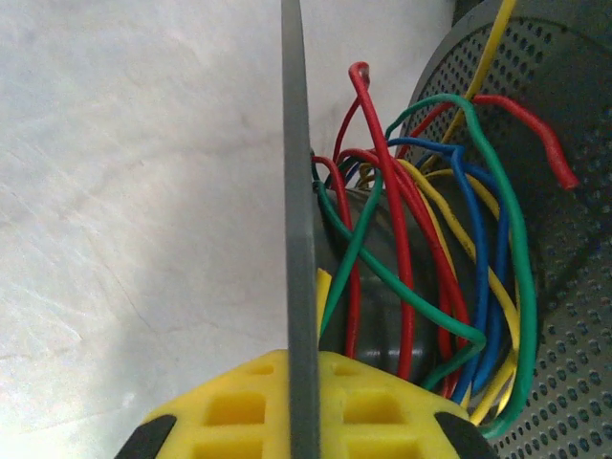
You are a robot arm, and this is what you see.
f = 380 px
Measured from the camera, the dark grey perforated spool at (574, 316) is 89 mm away.
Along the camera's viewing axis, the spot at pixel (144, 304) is 255 mm out.
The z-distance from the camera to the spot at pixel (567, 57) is 89 mm.
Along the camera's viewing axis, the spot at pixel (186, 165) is 253 mm out.
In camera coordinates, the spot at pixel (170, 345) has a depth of 259 mm.
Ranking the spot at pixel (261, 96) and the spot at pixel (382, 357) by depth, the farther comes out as the spot at pixel (261, 96).
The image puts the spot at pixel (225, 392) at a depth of 72 mm.
